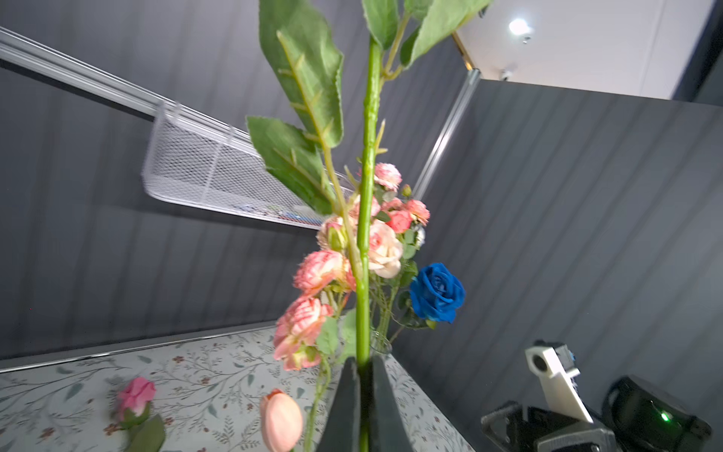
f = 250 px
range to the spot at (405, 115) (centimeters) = 77.1
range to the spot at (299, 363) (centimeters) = 27.2
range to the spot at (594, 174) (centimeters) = 63.8
